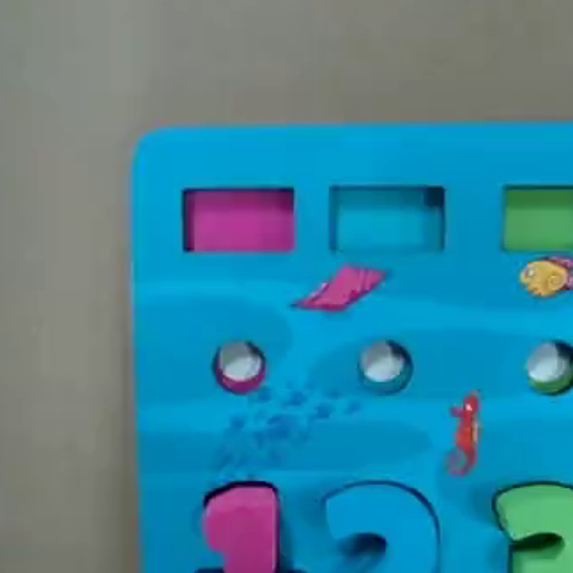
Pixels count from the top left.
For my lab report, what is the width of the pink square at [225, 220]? Roughly 1.4 centimeters.
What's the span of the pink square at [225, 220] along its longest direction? Roughly 2.5 centimeters.
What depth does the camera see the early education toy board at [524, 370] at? Roughly 15.5 centimeters.
